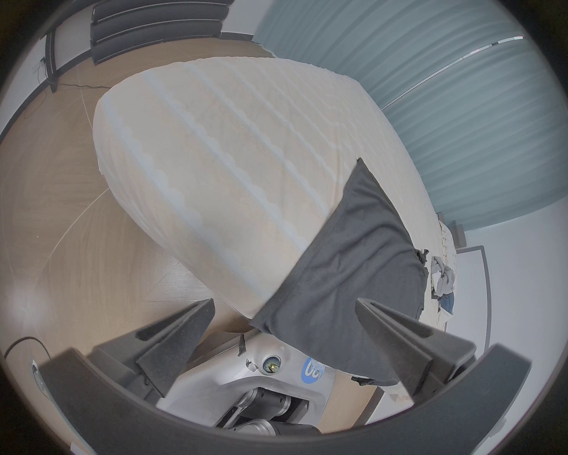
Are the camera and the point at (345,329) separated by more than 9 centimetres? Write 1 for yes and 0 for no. 1
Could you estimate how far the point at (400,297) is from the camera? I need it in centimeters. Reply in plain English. Its depth is about 32.8 centimetres.
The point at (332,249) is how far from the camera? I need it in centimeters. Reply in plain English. 22.1 centimetres from the camera.
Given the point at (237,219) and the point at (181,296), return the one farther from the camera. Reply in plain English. It's the point at (181,296).
